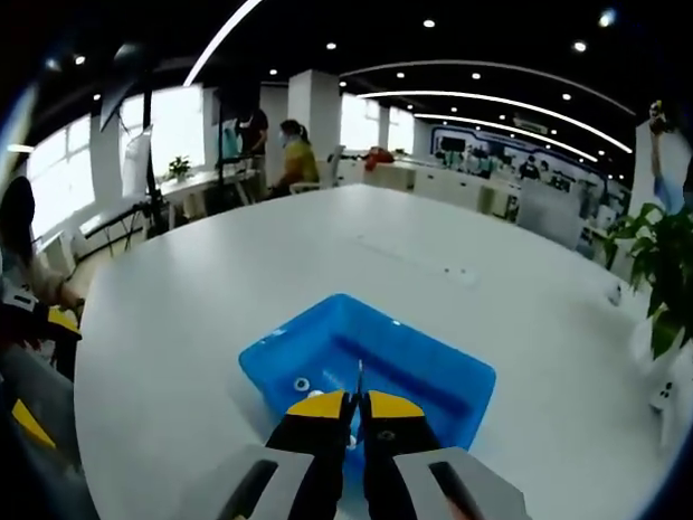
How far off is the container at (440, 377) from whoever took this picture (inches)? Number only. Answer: 6.8
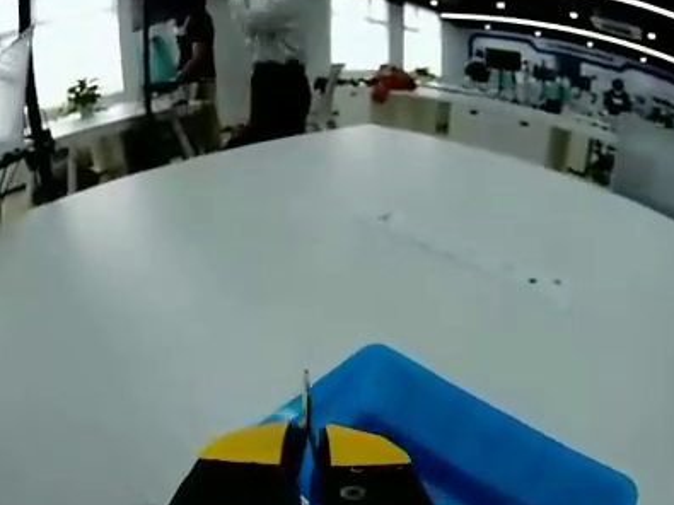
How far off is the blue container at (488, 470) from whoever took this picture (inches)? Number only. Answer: 5.8
